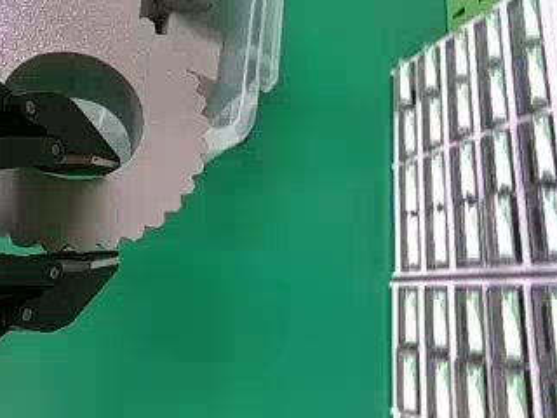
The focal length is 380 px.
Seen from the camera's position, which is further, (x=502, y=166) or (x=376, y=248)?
(x=376, y=248)

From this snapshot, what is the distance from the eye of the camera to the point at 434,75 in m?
0.522

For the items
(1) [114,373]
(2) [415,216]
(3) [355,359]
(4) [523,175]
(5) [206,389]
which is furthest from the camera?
(2) [415,216]

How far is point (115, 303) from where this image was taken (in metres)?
0.340

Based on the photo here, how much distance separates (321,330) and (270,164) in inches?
8.21

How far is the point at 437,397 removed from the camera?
0.427 m

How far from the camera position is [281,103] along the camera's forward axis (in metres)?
0.485

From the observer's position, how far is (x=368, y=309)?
495mm

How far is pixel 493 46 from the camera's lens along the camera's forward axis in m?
0.457

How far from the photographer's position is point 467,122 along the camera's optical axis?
1.540 feet

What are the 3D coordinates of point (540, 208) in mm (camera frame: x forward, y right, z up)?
(378, 262, 1)

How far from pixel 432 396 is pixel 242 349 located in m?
0.230

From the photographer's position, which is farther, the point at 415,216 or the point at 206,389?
the point at 415,216

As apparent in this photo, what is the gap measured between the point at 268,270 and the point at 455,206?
240mm

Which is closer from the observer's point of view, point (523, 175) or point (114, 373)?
point (114, 373)

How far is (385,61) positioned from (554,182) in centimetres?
33.2

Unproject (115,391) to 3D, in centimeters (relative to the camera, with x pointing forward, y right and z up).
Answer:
(32.7, -14.4, -16.2)

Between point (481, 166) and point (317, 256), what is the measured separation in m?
0.219

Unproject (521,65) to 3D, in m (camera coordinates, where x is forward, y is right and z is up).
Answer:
(0.426, 0.273, 0.162)

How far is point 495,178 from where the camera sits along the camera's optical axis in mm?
424

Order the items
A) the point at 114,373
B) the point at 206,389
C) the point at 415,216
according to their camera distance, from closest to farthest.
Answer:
the point at 114,373 < the point at 206,389 < the point at 415,216

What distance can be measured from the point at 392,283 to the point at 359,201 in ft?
0.400

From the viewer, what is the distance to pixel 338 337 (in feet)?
1.517
